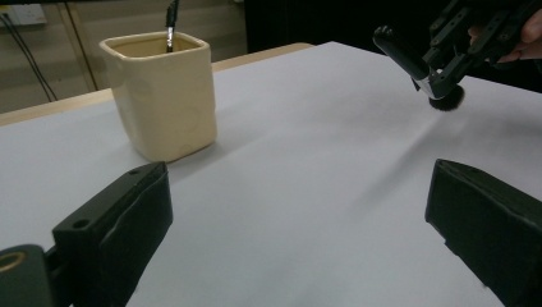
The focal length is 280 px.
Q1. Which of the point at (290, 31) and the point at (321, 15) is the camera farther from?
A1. The point at (290, 31) lies farther out.

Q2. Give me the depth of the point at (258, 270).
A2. Estimated at 19.4 centimetres.

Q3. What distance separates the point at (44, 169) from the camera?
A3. Looks like 27.1 centimetres.

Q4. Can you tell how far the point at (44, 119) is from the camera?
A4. That's 34.9 centimetres.

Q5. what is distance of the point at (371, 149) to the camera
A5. It's roughly 32.2 centimetres from the lens.

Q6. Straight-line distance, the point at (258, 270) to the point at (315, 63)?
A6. Roughly 46.2 centimetres in a straight line.

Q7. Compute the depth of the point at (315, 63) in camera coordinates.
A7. Somewhere near 56.0 centimetres.

